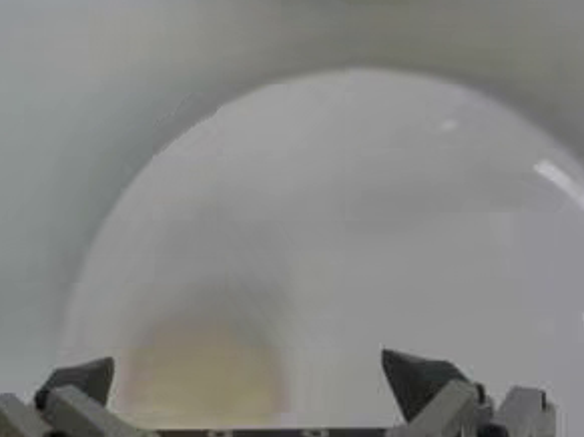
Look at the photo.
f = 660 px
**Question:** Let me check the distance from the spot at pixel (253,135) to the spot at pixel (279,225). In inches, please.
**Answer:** 2.0 inches

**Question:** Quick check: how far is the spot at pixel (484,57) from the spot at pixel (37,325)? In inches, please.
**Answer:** ~11.3 inches

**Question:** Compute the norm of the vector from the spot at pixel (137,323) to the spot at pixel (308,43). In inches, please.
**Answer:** ~7.0 inches

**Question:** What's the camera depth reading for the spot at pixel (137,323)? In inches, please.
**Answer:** It's 13.2 inches away.

